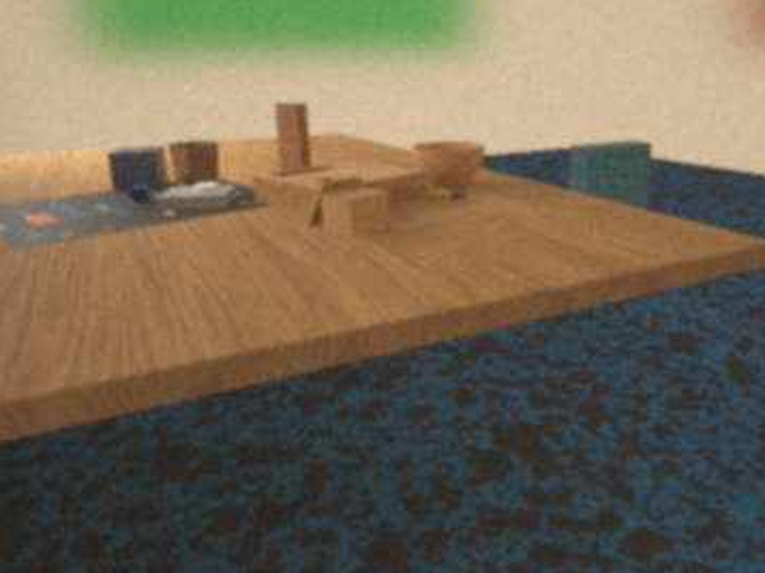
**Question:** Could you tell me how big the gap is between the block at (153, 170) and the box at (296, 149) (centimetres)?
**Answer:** 21.1

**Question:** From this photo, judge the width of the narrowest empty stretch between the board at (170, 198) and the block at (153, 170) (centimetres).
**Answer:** 12.7

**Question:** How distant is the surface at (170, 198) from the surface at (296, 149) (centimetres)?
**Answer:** 31.4

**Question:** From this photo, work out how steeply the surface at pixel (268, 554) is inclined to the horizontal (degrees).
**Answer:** 0

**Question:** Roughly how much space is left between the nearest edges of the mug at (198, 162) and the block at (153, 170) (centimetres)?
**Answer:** 3.0

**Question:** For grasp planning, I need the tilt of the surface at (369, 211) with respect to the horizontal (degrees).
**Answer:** 90

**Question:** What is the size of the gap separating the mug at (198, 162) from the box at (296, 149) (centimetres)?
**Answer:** 13.6

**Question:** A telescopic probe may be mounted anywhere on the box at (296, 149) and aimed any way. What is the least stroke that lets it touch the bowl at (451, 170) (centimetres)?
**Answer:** 23.1

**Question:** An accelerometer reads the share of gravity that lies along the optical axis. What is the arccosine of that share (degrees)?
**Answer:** 71

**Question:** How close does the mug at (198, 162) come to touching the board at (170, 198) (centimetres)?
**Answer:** 3.7

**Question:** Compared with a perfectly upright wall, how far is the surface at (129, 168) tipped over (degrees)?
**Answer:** 0

